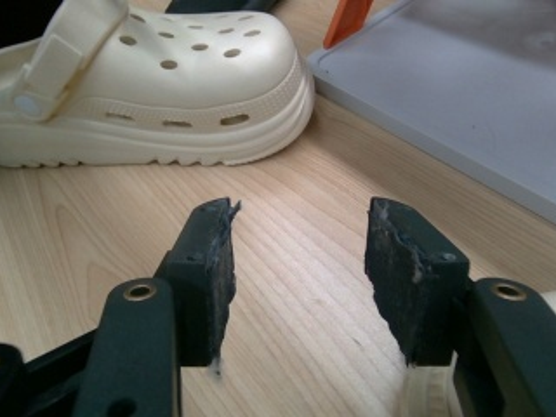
Give an estimate of the distance between the point at (391, 28) and the point at (225, 86). (Unit: cm) A rough figure will do.
Answer:
17 centimeters.
What is the depth value of the point at (522, 33)? (Unit: cm) A rough figure will do.
Answer:
27 centimeters.
Depth difference? the point at (59, 179) vs. the point at (225, 86). (Unit: cm) A rough figure will do.
Answer:
5 centimeters.
Who's closer to the camera, the point at (233, 150) or the point at (317, 28)?
Answer:
The point at (233, 150).
Let me check the distance from the point at (348, 65) to the point at (317, 28). (Unit: cm) A rough figure will do.
Answer:
8 centimeters.
What's the camera depth reading for the point at (348, 65)? (Unit: cm) A rough figure will do.
Answer:
28 centimeters.
